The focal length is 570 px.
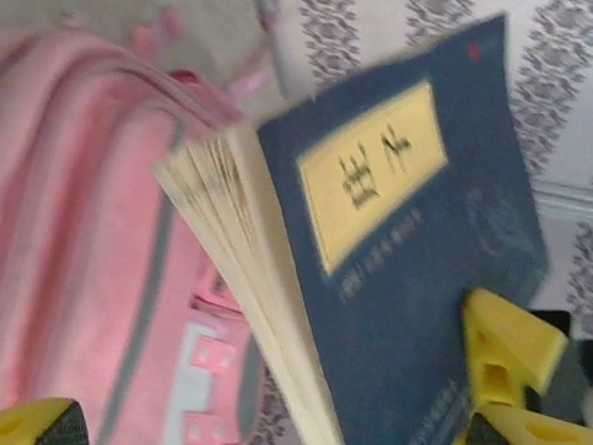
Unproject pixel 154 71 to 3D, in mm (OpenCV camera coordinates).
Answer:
(-93, -98, 367)

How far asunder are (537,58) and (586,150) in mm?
189

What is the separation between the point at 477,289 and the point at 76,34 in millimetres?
239

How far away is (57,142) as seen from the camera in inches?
10.71

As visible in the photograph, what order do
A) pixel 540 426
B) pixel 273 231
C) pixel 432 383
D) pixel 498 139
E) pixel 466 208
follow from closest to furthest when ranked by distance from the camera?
pixel 540 426 < pixel 273 231 < pixel 432 383 < pixel 466 208 < pixel 498 139

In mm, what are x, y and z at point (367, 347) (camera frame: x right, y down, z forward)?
(20, 35, 163)

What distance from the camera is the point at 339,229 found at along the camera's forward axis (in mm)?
156

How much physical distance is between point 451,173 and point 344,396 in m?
0.099

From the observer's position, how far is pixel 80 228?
28.0 cm

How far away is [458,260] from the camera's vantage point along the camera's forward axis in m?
0.213

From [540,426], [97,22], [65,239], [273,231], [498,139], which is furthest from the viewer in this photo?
[97,22]

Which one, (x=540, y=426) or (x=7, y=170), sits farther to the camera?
(x=7, y=170)

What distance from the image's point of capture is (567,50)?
0.637 metres

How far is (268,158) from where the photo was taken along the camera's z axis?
5.30 inches

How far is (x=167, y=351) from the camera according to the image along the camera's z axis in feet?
1.227

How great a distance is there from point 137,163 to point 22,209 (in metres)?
0.075

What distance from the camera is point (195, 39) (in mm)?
545

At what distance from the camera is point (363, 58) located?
75.2cm

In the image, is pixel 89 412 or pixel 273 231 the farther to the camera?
pixel 89 412

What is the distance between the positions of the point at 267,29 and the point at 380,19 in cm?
14.2

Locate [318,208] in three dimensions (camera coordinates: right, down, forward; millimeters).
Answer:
(5, -4, 148)

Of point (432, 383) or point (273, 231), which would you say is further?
point (432, 383)
